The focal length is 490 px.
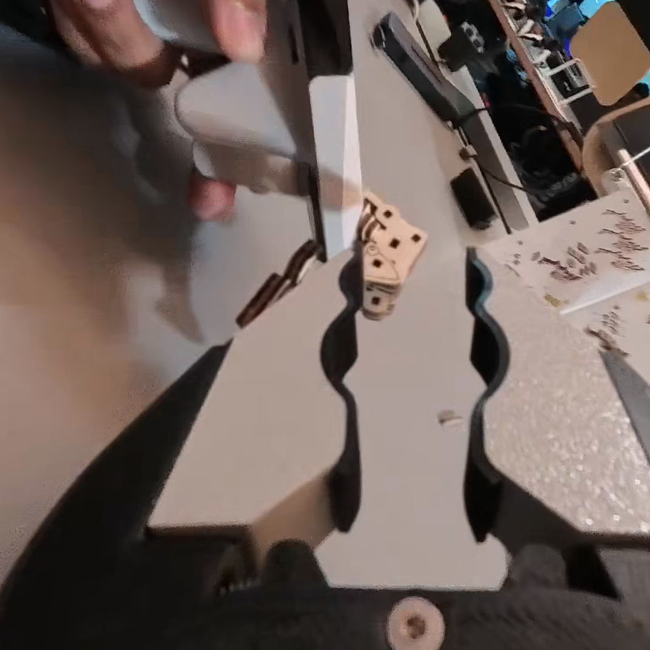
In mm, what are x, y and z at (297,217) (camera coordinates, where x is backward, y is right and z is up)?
(-281, -12, 61)

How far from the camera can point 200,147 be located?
0.658 feet

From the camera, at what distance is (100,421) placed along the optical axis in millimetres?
168

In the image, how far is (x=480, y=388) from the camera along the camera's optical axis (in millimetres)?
346

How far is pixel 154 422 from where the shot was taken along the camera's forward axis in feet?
0.281

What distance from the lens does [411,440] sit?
266mm

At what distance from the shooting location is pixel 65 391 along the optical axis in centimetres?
16.5

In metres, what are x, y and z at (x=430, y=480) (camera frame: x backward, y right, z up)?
(-0.264, 0.060, -0.084)

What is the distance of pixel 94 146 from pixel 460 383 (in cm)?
24.5

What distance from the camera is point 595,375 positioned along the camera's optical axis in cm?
8.0

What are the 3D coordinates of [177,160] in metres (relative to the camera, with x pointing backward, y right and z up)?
(-0.236, -0.064, 0.076)

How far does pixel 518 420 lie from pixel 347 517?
1.23 inches

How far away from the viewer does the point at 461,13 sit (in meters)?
2.049

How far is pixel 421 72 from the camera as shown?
20.40 inches
